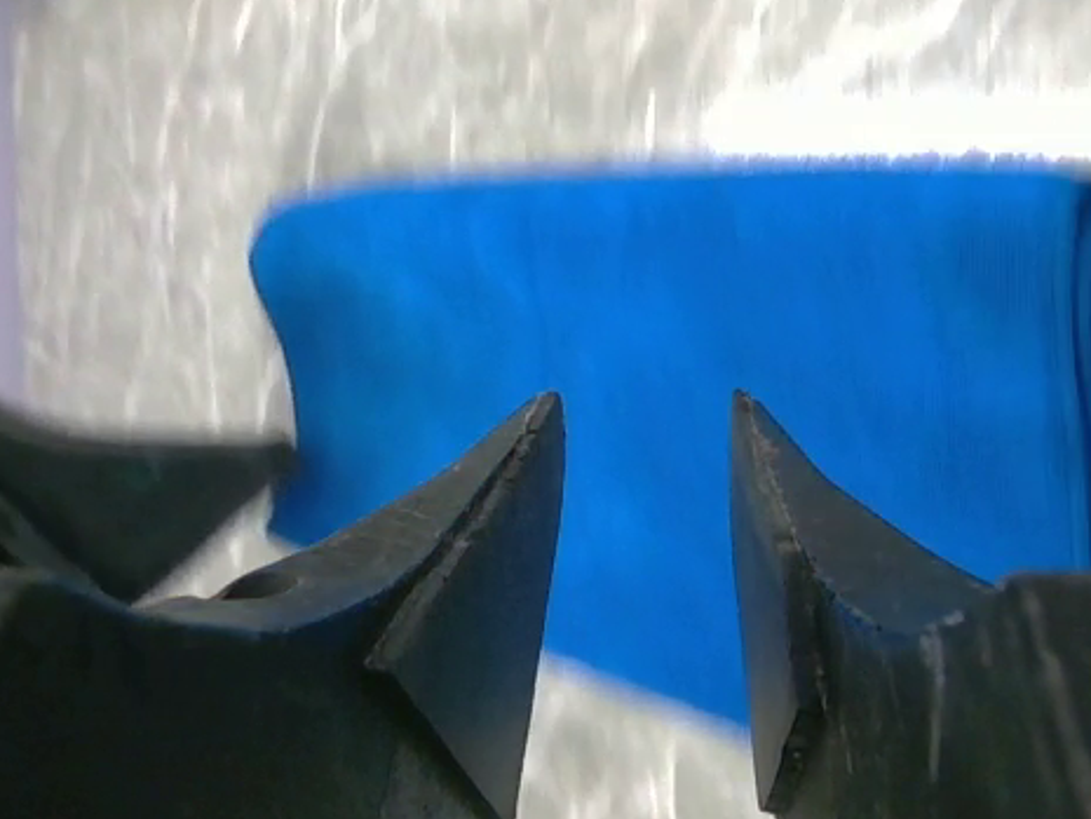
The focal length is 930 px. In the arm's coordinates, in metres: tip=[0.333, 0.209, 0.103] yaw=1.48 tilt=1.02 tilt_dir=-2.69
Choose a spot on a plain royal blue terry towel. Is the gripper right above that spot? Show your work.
Plain royal blue terry towel: at (925, 317)
Going straight down, the gripper lands at: (889, 372)
Error right in the picture ≈ 0.008 m
Error up in the picture ≈ 0.014 m
Picture right, in the arm's axes = (cos(yaw), sin(yaw)) = (cos(1.48), sin(1.48)) = (0.091, 0.996)
Picture up, in the arm's axes = (-sin(yaw), cos(yaw)) = (-0.996, 0.091)
Move = error right * picture right + error up * picture up = 0.008 * (0.091, 0.996) + 0.014 * (-0.996, 0.091) = (-0.013, 0.009) m
New position = tip + move = (0.333, 0.209) + (-0.013, 0.009) = (0.320, 0.218) m
Distance to move = sqrt((-0.013)^2 + 0.009^2) = 0.016 m
Lined up (within 0.02 m)? 0.016 < 0.02, so yes
